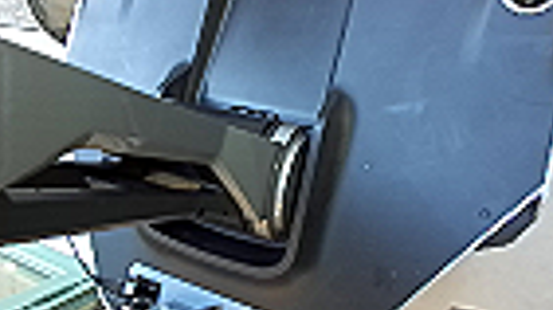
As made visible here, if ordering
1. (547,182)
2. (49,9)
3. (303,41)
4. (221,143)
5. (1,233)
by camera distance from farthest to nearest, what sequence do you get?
(49,9) > (303,41) > (547,182) > (221,143) > (1,233)

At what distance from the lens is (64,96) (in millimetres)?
145

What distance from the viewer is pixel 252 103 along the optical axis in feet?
1.499

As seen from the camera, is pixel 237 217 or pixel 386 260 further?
pixel 386 260

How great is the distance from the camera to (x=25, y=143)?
0.135m

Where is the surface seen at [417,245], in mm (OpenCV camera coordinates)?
(148, 95, 366)

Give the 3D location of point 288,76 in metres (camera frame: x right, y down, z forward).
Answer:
(0.015, -0.098, 0.443)

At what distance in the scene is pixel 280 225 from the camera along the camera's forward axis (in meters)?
0.351

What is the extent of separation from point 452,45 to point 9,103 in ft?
1.270

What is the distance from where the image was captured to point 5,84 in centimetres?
12.3

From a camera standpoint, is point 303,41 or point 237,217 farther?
point 303,41

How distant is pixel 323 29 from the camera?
0.431 m

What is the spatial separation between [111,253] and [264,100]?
316 mm

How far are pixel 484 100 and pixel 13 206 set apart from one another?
0.394 metres

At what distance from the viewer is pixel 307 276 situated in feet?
1.294

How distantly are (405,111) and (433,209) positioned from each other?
0.355 feet

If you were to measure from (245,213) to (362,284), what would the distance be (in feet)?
0.535

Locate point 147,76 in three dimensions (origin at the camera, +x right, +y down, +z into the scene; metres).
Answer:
(-0.186, -0.113, 0.513)

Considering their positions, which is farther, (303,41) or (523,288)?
(523,288)

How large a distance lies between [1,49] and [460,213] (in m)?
0.380

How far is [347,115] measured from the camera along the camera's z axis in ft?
1.303

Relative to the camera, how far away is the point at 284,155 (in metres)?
0.344

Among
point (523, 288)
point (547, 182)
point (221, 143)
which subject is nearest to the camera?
point (221, 143)
